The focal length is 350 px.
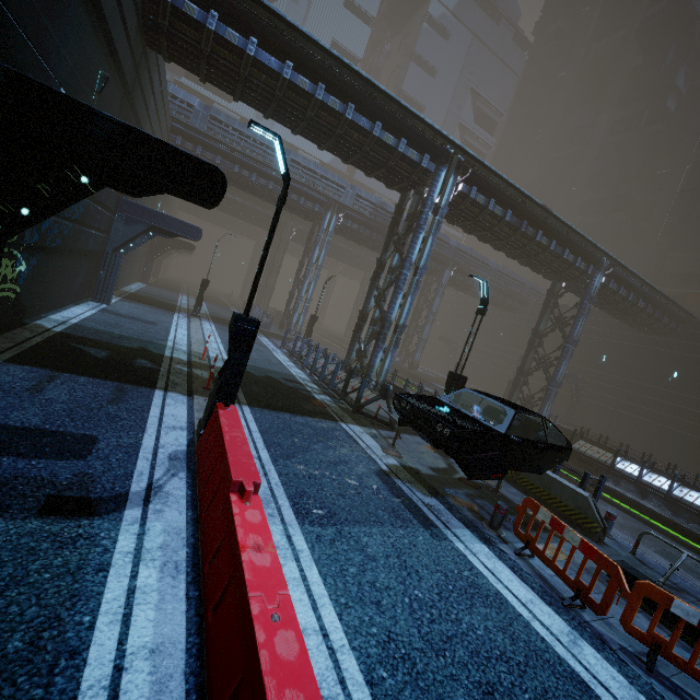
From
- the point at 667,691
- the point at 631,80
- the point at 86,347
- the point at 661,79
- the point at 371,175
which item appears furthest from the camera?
the point at 631,80

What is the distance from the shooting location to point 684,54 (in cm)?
4625

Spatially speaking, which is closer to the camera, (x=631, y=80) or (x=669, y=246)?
(x=669, y=246)

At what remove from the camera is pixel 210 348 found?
48.9ft

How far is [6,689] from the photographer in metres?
2.34

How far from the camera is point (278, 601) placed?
276 centimetres

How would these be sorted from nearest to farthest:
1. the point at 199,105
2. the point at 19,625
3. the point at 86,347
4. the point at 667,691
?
the point at 19,625 < the point at 667,691 < the point at 86,347 < the point at 199,105

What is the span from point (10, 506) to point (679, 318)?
38.5 meters

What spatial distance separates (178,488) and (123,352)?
695 cm

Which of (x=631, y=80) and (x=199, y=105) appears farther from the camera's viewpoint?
(x=631, y=80)

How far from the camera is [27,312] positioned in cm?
1009

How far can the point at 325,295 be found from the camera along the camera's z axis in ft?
206

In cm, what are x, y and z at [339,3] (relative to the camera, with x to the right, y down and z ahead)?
(-146, -4868, 4922)

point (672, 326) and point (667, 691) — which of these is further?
point (672, 326)

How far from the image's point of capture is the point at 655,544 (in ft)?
41.9

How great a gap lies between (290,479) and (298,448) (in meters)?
1.43

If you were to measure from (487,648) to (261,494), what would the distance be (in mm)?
3532

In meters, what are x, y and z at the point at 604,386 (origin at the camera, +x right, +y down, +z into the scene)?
(23.57, 3.40, 32.44)

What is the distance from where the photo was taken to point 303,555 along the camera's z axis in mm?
4539

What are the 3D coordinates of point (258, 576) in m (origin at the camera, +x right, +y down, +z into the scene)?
(-0.76, 1.89, 2.92)

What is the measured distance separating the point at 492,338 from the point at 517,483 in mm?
37961

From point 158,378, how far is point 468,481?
8.58 m

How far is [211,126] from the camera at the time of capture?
24.5 meters
